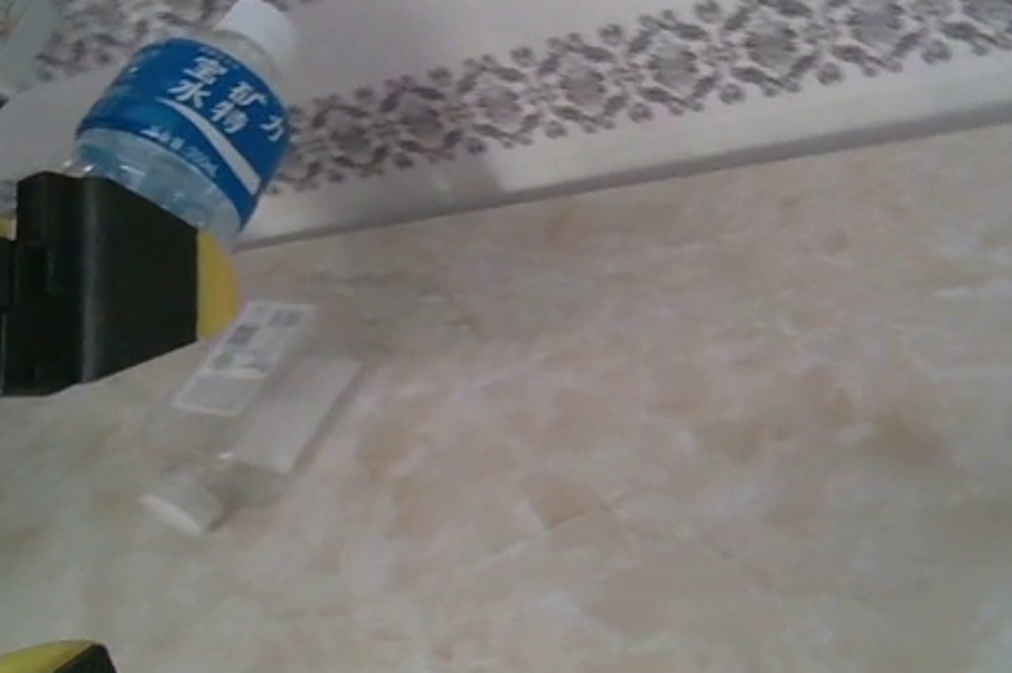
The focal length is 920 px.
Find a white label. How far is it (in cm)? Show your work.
Pixel: (265, 335)
Opposite edges: (202, 413), (287, 304)
Apparent size = √((287 − 202)² + (413 − 304)²) = 138 px
True size ≈ 8.3 cm
Distance from the camera = focal length × true size ÷ apparent size = 920 × 8.3 ÷ 138 = 55.3 cm
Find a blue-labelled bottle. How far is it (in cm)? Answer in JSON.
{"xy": [190, 129], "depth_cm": 31.7}
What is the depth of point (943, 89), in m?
0.535
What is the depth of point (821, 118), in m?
0.564
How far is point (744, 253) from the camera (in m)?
0.524
